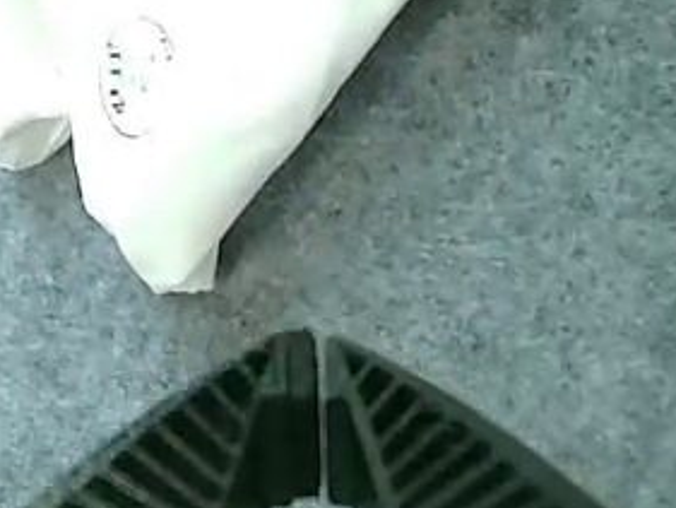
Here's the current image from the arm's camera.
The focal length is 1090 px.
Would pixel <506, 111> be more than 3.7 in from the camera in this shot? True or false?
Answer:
true
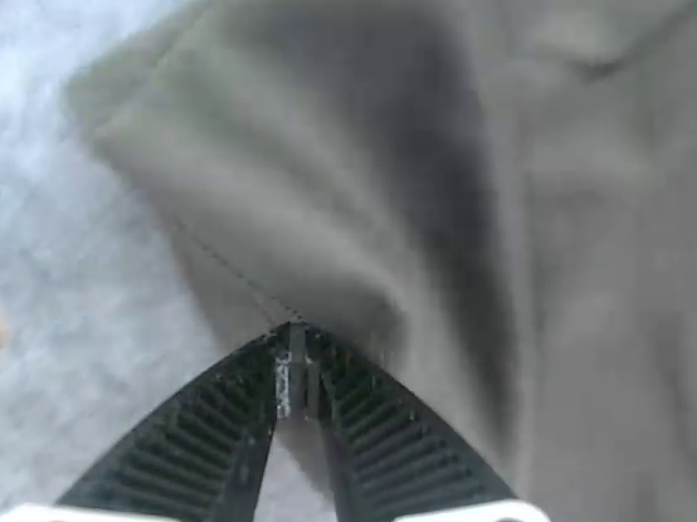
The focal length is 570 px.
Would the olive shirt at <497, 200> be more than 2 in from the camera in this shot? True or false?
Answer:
true
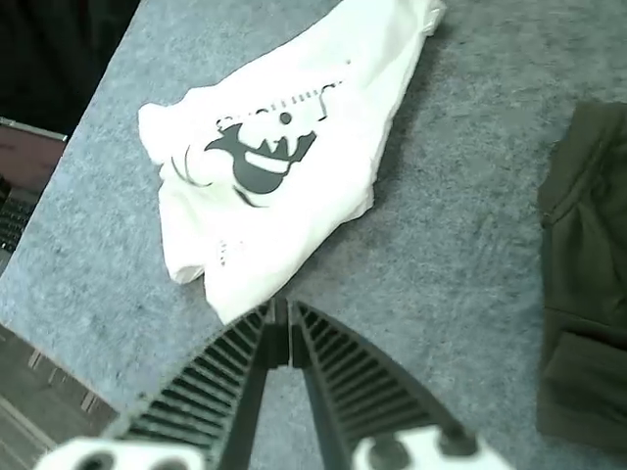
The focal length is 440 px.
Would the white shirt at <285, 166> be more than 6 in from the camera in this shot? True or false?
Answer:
true
